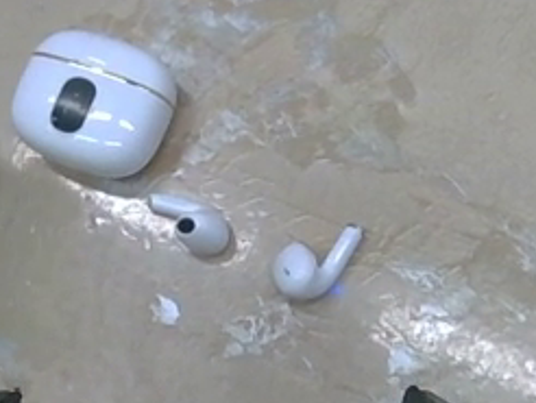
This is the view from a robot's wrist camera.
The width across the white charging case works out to 5.2 cm.
